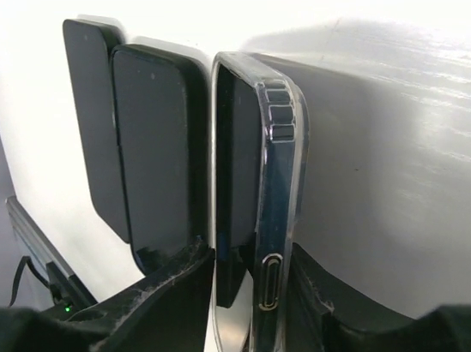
Input: lateral delta fingertips to the phone at 267,100
Output: Around 0.7 centimeters to the right.
